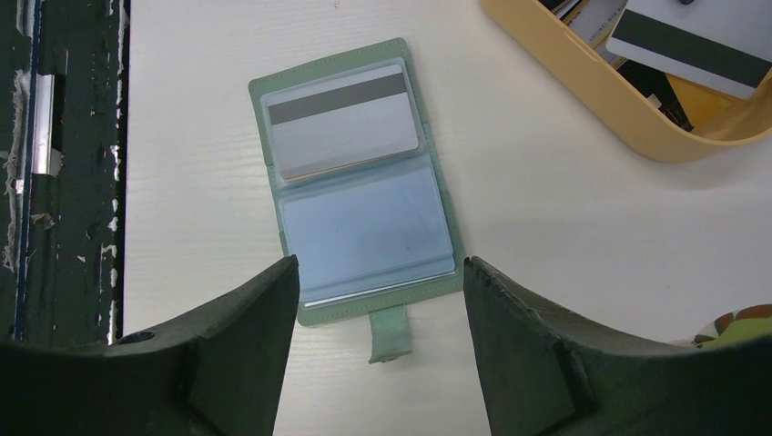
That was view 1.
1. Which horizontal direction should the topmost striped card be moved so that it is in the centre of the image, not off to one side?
left
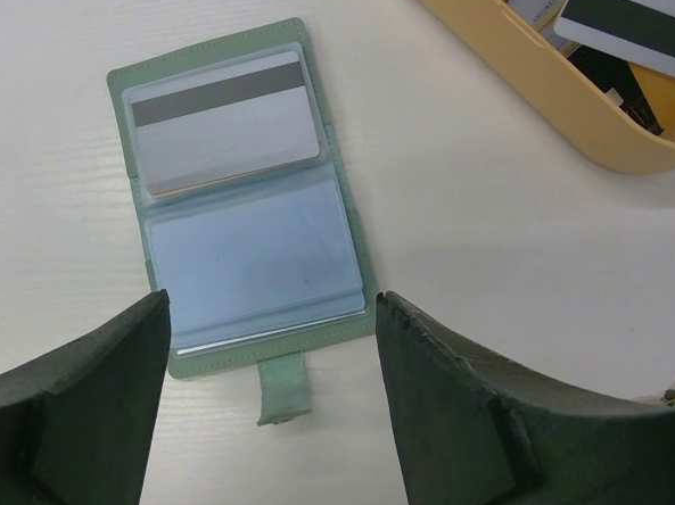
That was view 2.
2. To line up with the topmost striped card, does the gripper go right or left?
right
